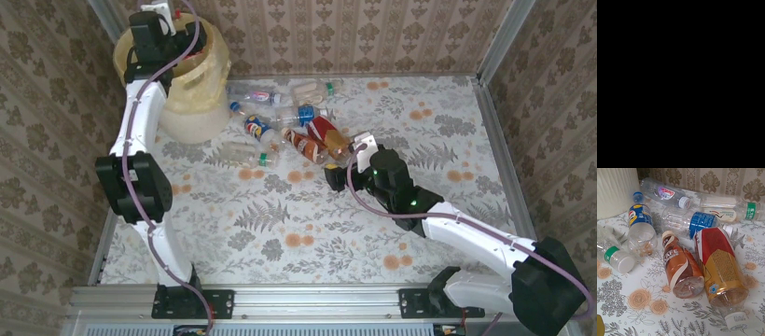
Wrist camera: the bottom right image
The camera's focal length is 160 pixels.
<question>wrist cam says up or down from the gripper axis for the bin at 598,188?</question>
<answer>Up</answer>
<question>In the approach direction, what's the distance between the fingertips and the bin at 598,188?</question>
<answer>About 14.4 inches</answer>
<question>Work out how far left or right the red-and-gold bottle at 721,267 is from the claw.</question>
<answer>Right 2.4 inches</answer>
